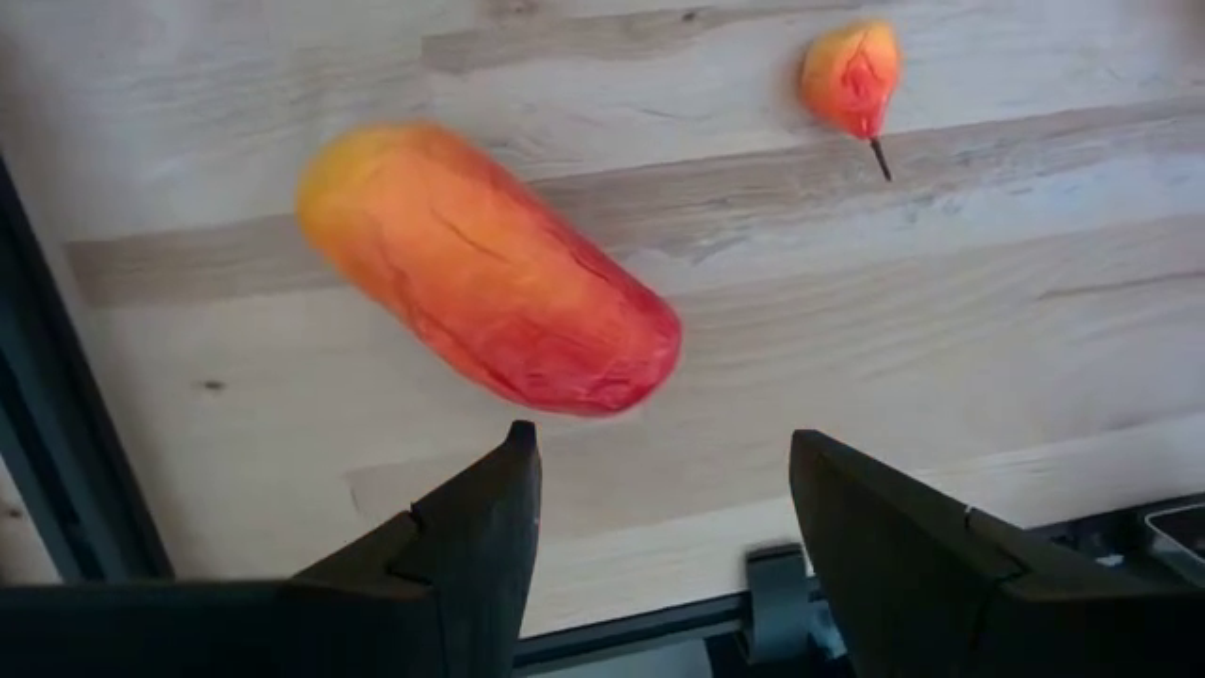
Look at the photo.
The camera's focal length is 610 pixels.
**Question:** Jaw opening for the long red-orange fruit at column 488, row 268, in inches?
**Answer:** Close to 1.9 inches.

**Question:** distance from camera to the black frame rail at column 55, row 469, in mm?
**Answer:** I'd estimate 184 millimetres.

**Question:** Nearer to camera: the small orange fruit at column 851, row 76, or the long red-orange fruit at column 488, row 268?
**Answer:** The long red-orange fruit is closer to the camera.

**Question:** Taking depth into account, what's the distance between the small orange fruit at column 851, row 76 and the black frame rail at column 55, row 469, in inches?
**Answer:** Around 10.6 inches, point to point.

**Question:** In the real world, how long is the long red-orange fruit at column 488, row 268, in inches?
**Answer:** Looks like 4.2 inches.

